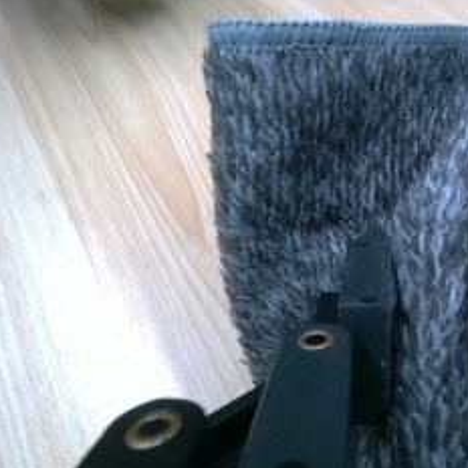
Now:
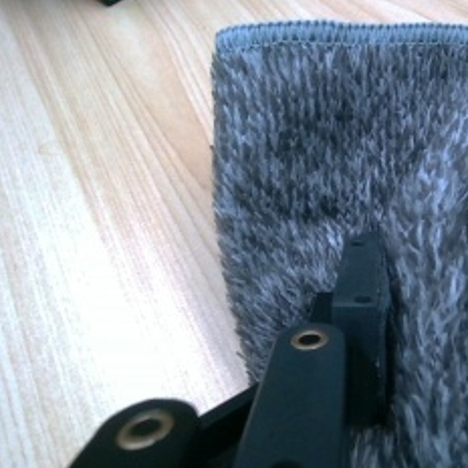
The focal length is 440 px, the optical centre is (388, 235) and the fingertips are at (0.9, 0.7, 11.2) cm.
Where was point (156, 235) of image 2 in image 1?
[145, 275]
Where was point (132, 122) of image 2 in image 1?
[123, 171]
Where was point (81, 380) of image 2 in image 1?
[78, 407]
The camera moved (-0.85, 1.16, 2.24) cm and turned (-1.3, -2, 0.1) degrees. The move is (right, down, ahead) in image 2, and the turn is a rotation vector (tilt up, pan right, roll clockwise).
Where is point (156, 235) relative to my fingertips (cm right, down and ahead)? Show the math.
Same point in image 1: (145, 275)
Lens distortion: small
Corrected for the turn = (145, 275) rotated by (1.3, 2, -0.1) degrees = (165, 265)
Parallax in y = 265 − 235 = 30 px
Pixels from centre = 265 − 235 = 30 px
Depth = (focal length × move down − pixels from centre × move ahead) / parallax = (440 × 1.16 − 30 × 2.24) / 30 = (510.4 − 67.2) / 30 = 443.2 / 30 = 14.8 cm
Right of the camera = (x − centre x) × depth / focal length = (156 − 388) × 14.8 / 440 = -7.8 cm
Down from the camera = (y − centre y) × depth / focal length = (235 − 235) × 14.8 / 440 = 0.0 cm
From the fingertips = (right, down, depth) − fingertips = (-7.8, 0.0, 14.8) − (0.9, 0.7, 11.2) = (-8.7, -0.7, 3.6) cm
Would closing now pinch that exact spot? no
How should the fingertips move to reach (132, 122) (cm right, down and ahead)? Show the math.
Same point in image 1: (123, 171)
Lens distortion: small
Corrected for the turn = (123, 171) rotated by (1.3, 2, -0.1) degrees = (143, 163)
Parallax in y = 163 − 122 = 41 px
Pixels from centre = 163 − 235 = -72 px
Depth = (focal length × move down − pixels from centre × move ahead) / parallax = (440 × 1.16 − (-72) × 2.24) / 41 = (510.4 − (-161.28)) / 41 = 671.68 / 41 = 16.4 cm
Right of the camera = (x − centre x) × depth / focal length = (132 − 388) × 16.4 / 440 = -9.5 cm
Down from the camera = (y − centre y) × depth / focal length = (122 − 235) × 16.4 / 440 = -4.2 cm
From the fingertips = (right, down, depth) − fingertips = (-9.5, -4.2, 16.4) − (0.9, 0.7, 11.2) = (-10.4, -4.9, 5.2) cm
Would closing now pinch that exact spot? no
